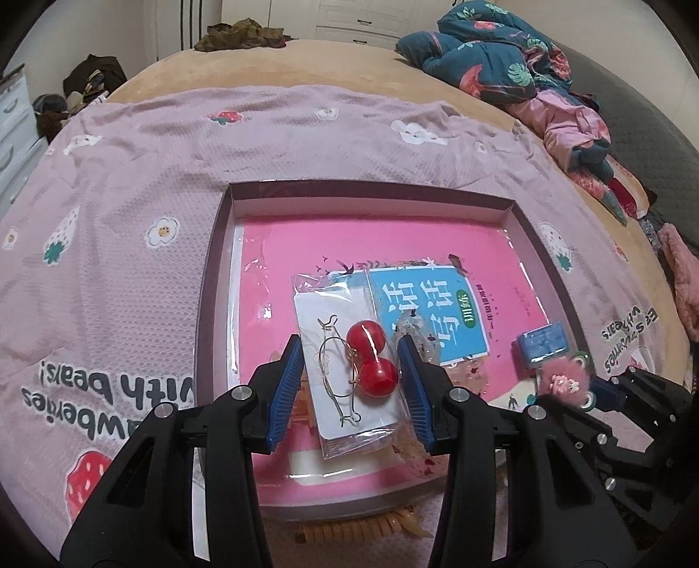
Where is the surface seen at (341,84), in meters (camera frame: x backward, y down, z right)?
(-0.500, -0.443, -0.017)

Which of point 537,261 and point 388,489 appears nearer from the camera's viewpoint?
point 388,489

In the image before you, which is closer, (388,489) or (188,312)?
(388,489)

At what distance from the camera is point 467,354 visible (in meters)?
0.190

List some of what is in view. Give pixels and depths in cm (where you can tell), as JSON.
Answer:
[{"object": "shallow box", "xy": [213, 280], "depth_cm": 16.0}, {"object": "flat blue-and-white booklet", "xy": [432, 314], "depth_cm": 20.2}, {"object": "soft pink blanket", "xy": [109, 196]}, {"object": "ridged amber coil hair tie", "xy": [371, 531]}]

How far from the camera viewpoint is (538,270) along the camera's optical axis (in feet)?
0.780

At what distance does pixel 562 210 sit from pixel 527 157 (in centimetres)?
18.6

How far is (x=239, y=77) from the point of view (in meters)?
0.468

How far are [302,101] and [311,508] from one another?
1.562 feet

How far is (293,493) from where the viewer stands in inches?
4.70

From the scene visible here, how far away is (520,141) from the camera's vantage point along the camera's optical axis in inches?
19.72

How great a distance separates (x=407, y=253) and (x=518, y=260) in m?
0.145

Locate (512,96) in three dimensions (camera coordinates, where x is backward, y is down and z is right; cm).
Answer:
(-67.2, -65.9, 59.2)

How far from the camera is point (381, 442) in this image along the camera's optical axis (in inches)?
3.91

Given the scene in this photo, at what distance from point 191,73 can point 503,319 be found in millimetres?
901

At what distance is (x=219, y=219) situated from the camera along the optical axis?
0.571 feet

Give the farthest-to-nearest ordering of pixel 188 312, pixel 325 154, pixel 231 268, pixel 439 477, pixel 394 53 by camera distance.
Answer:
pixel 394 53, pixel 325 154, pixel 231 268, pixel 188 312, pixel 439 477

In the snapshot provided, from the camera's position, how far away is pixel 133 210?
0.633 feet
